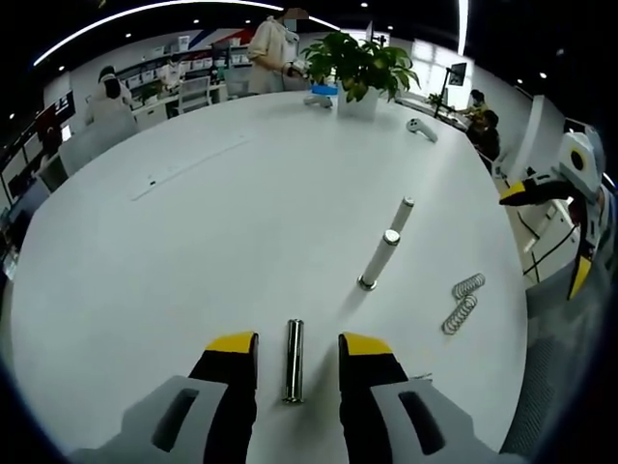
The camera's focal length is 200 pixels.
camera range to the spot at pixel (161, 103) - 165.9 cm
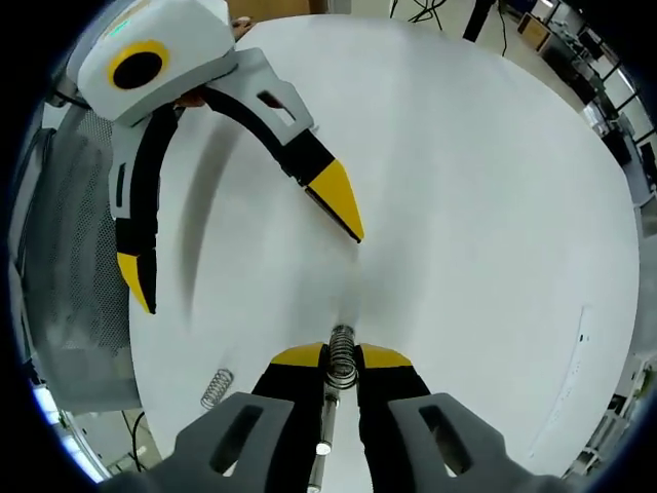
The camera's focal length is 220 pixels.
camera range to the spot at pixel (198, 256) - 16.1 cm
